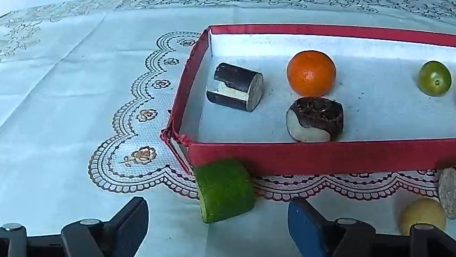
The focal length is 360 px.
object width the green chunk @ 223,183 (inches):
1.2
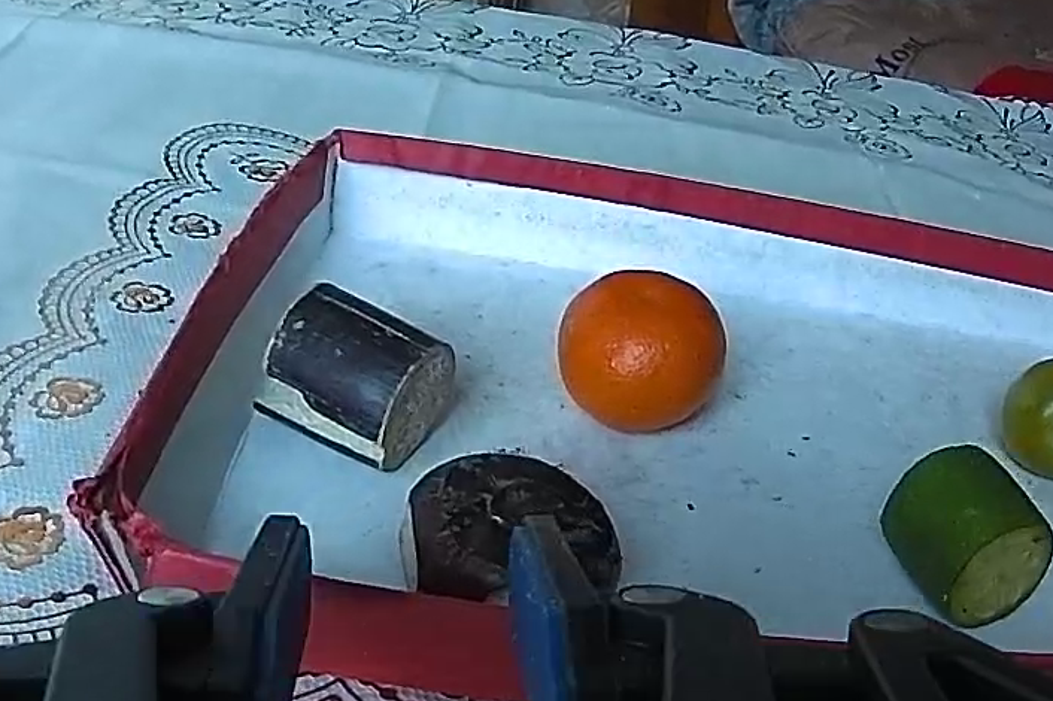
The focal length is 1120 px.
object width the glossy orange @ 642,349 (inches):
1.7
